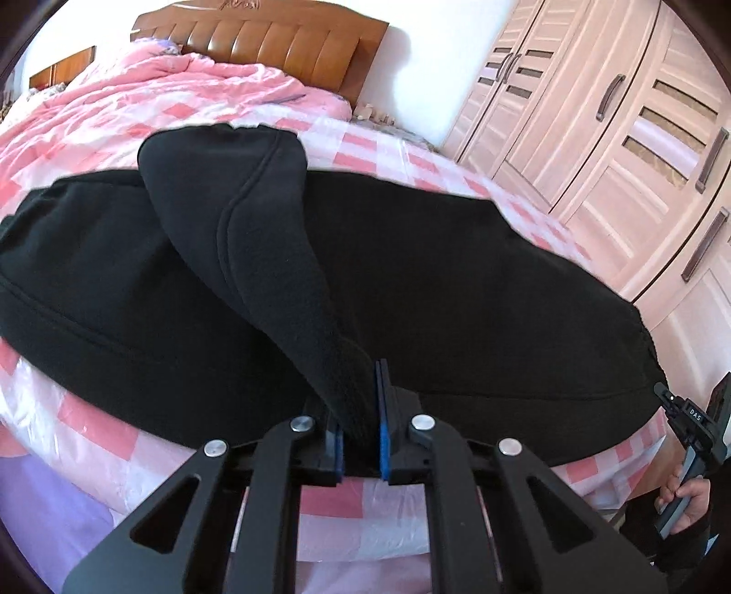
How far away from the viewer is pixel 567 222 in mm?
633

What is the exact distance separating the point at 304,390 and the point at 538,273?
0.281 metres

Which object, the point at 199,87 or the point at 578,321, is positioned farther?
the point at 199,87

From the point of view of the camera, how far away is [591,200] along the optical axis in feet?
1.779

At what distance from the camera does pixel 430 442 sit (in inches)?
2.68

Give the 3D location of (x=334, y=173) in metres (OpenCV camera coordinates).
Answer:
(-0.027, -0.117, 0.242)

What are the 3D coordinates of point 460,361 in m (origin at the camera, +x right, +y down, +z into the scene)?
(0.063, 0.040, 0.177)

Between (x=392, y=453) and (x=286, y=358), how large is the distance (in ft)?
0.269

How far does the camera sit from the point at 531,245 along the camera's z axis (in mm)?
311

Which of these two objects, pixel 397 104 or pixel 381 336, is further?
pixel 397 104

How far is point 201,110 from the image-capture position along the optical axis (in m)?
0.353

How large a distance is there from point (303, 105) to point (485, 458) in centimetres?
119.8

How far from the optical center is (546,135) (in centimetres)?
71.4

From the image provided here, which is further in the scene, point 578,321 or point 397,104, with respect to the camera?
point 397,104

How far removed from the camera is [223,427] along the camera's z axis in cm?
10.5

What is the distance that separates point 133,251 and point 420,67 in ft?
5.921

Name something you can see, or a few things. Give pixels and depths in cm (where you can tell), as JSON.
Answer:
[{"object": "padded wooden headboard", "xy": [274, 46]}, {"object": "pale pink wardrobe", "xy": [617, 137]}, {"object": "black fleece pants", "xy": [457, 283], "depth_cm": 22.0}, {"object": "rumpled pink quilt", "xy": [137, 96]}, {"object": "bed", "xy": [114, 439]}]

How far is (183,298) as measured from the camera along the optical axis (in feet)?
0.444
